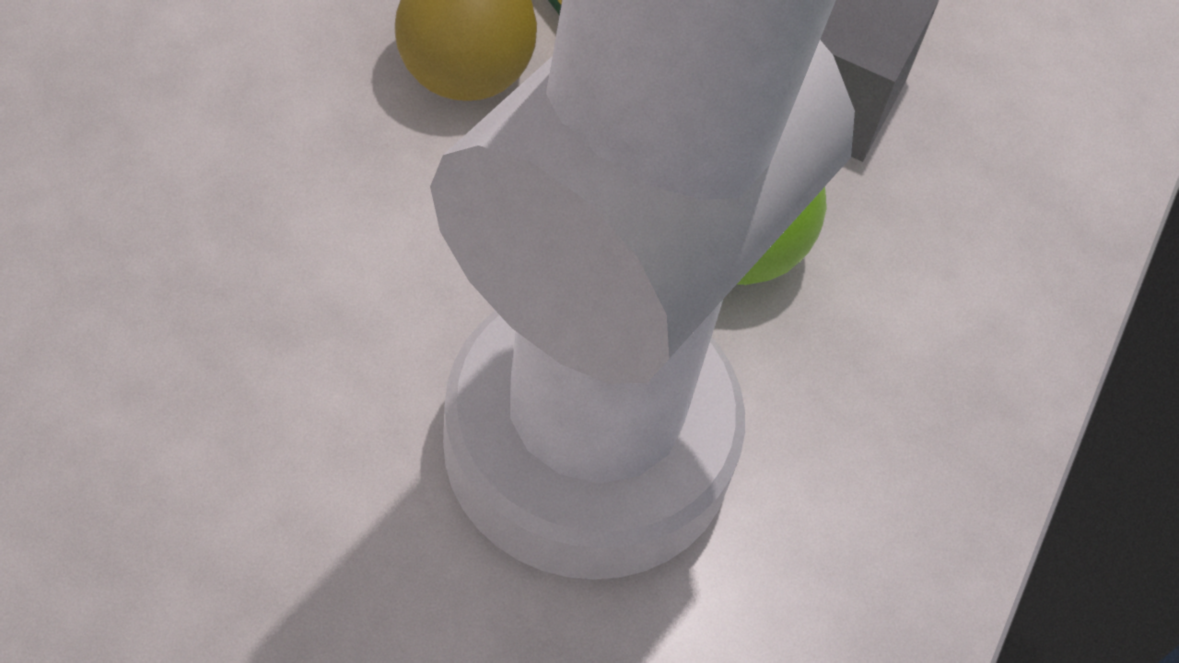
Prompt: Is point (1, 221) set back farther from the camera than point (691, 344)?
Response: Yes.

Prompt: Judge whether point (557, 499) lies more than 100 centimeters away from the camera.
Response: No.

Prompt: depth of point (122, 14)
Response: ~65.4 centimeters.

